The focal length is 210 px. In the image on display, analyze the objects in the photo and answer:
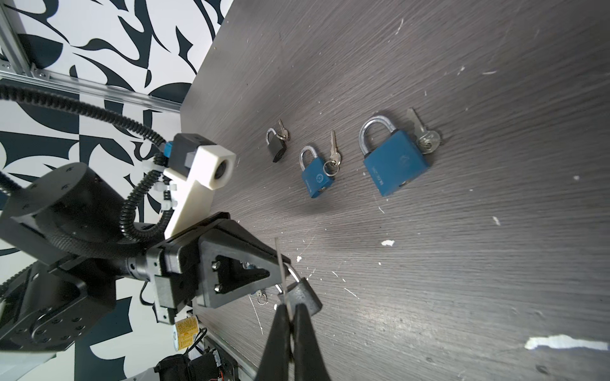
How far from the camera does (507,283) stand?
0.474ft

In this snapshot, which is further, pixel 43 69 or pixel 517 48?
pixel 43 69

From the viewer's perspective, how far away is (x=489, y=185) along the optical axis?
15.1 cm

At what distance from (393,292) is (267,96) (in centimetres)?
32.5

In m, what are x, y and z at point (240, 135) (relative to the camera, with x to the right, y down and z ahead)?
(-0.108, -0.113, 0.448)

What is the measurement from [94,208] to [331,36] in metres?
0.300

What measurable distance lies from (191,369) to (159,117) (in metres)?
0.794

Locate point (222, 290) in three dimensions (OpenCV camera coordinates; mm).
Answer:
(-62, 84, 195)

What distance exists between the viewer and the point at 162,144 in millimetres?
191

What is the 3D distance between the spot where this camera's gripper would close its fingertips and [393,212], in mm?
150

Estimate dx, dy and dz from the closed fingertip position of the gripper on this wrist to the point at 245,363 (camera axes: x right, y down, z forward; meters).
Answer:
(-0.092, 0.273, 0.339)

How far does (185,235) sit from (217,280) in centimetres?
4.7

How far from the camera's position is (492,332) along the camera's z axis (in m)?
0.150

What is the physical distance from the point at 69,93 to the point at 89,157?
19.4cm

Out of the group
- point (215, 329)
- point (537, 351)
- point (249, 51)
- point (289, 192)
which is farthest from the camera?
point (215, 329)

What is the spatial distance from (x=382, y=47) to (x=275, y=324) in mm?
243

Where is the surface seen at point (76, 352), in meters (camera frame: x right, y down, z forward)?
(-0.600, 0.419, 0.593)

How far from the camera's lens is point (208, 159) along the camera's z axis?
17.4 cm

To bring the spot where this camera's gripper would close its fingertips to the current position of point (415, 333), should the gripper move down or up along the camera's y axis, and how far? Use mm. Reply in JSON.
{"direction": "down", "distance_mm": 66}

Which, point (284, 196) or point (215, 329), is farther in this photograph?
point (215, 329)

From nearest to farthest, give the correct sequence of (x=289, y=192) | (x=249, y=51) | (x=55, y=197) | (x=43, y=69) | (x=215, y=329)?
(x=55, y=197) < (x=289, y=192) < (x=249, y=51) < (x=215, y=329) < (x=43, y=69)

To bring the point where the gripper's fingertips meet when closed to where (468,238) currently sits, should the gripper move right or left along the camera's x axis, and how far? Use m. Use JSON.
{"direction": "right", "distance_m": 0.135}

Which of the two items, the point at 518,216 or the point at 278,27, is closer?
the point at 518,216

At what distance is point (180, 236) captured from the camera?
0.185m

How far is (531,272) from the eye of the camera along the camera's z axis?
13.6 centimetres

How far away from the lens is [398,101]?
199mm

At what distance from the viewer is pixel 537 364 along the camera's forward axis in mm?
134
